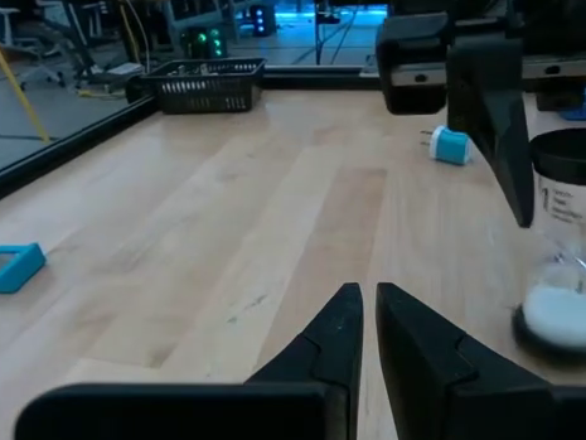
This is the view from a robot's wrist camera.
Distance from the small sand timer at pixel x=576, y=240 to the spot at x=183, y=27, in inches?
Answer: 192.3 in.
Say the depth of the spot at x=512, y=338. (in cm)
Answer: 20.2 cm.
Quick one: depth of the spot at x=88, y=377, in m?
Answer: 0.210 m.
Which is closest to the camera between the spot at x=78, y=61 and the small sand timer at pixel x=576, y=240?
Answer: The small sand timer at pixel x=576, y=240.
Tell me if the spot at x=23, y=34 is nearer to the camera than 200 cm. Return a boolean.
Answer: False
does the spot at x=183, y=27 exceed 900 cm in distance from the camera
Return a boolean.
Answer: False
